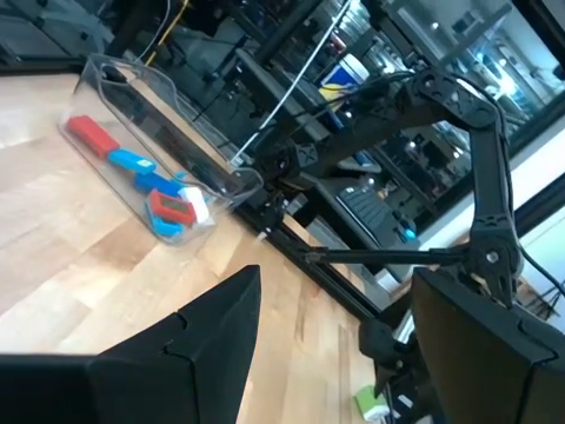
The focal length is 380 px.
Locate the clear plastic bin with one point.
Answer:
[160,112]

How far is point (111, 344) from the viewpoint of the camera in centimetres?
35.0

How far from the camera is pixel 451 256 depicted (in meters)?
0.667

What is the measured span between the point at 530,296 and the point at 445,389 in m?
4.034

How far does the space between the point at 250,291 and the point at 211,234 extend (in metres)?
0.518

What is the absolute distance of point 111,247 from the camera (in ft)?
1.419

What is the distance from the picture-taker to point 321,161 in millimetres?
642

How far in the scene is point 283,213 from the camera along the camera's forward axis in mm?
725

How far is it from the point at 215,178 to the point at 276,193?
116 millimetres

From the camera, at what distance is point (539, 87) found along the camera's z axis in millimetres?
3234

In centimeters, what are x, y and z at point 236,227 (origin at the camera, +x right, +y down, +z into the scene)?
(-8.0, 2.8, 67.1)

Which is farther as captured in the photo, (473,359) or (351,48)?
(351,48)

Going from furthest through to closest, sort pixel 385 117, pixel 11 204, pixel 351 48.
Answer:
pixel 351 48 > pixel 385 117 > pixel 11 204

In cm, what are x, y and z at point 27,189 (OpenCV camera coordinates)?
(-26.5, -2.4, 40.6)

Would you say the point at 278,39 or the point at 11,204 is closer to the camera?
the point at 11,204

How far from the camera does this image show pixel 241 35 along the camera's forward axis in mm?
3272

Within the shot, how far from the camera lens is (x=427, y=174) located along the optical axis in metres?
3.484

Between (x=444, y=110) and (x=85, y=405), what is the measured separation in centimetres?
55.9
